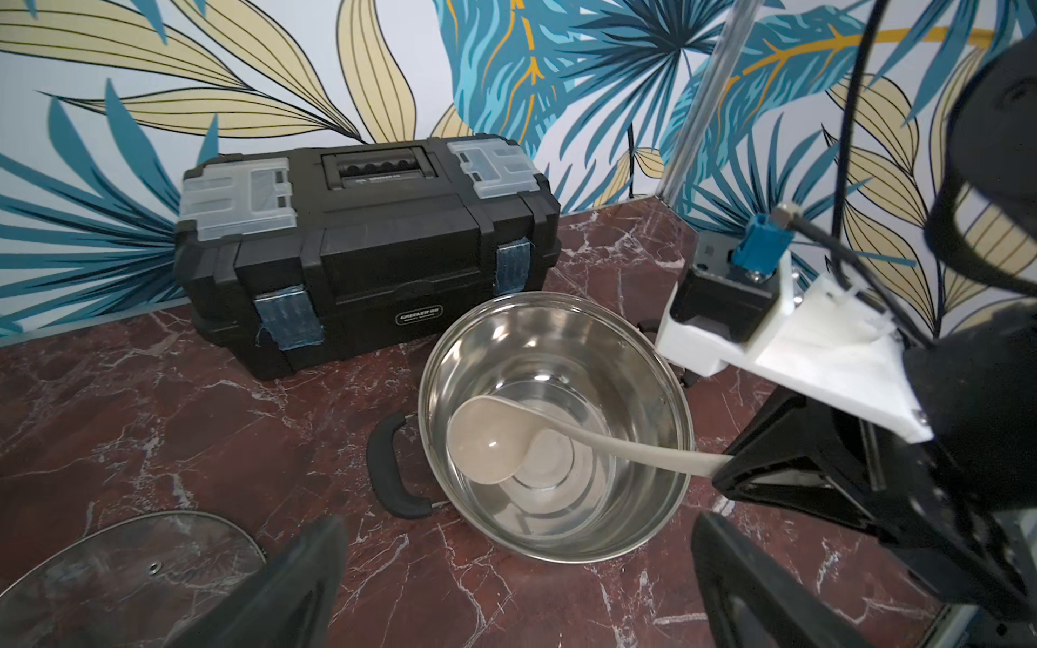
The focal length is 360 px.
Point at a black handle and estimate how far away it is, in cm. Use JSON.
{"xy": [412, 507], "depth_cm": 26.7}
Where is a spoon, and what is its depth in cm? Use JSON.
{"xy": [495, 428], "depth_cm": 34.4}
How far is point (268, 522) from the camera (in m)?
0.36
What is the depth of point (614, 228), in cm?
74.7
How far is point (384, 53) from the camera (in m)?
0.46
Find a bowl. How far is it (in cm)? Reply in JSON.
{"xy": [541, 349], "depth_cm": 46.0}
